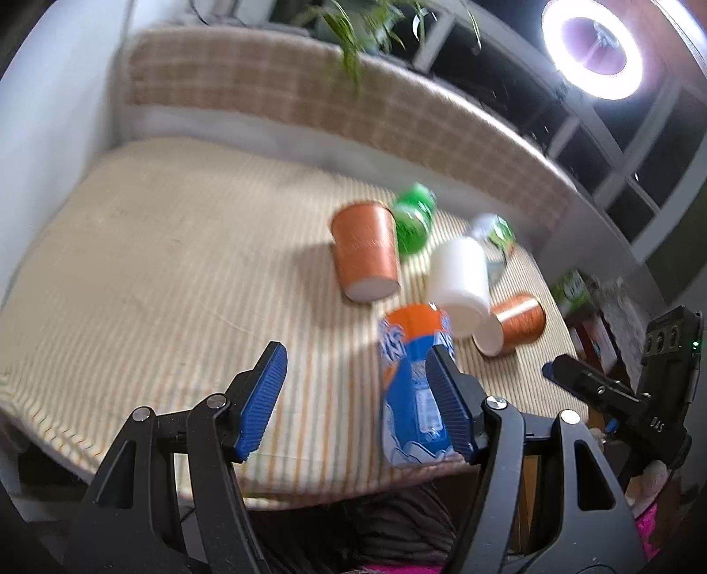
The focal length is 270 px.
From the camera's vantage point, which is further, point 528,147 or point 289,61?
point 528,147

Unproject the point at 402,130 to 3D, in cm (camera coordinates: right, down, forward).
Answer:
(7.7, -24.1, 37.9)

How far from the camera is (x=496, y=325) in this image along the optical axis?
0.263m

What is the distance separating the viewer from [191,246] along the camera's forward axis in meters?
0.231

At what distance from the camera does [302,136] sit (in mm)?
379

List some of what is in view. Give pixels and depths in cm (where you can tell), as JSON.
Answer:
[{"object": "white cup", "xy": [461, 281], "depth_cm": 24.7}, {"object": "checked cushion", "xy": [283, 88], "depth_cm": 30.9}, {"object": "ring light", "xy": [594, 47]}]

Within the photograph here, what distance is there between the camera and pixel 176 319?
0.185 meters

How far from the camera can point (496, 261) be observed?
31.4 cm

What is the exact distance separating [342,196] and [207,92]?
27.6 cm

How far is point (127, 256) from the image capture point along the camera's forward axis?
7.55 inches

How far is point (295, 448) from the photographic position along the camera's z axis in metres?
0.165

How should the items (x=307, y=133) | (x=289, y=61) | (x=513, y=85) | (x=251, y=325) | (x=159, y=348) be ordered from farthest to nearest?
1. (x=513, y=85)
2. (x=307, y=133)
3. (x=289, y=61)
4. (x=251, y=325)
5. (x=159, y=348)

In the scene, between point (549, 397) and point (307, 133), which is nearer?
point (549, 397)

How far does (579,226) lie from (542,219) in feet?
0.570

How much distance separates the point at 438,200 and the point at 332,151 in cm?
22.4

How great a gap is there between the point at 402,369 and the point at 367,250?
111mm

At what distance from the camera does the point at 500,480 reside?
4.0 centimetres

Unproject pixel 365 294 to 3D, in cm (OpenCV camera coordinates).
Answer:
(1.0, 1.2, 25.9)
